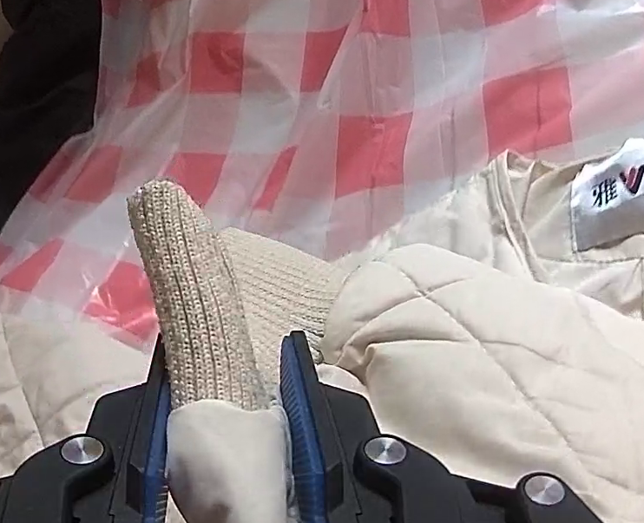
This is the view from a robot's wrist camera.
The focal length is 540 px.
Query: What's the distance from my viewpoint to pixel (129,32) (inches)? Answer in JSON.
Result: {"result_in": 19.4}
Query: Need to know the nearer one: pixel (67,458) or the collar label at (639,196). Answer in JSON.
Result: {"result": "pixel (67,458)"}
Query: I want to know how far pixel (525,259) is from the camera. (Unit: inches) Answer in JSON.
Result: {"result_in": 9.1}
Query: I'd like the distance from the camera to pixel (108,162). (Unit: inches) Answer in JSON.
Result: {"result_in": 18.1}
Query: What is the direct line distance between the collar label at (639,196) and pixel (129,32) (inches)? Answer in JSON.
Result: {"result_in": 19.3}
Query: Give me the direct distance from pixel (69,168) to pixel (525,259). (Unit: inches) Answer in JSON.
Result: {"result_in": 16.9}
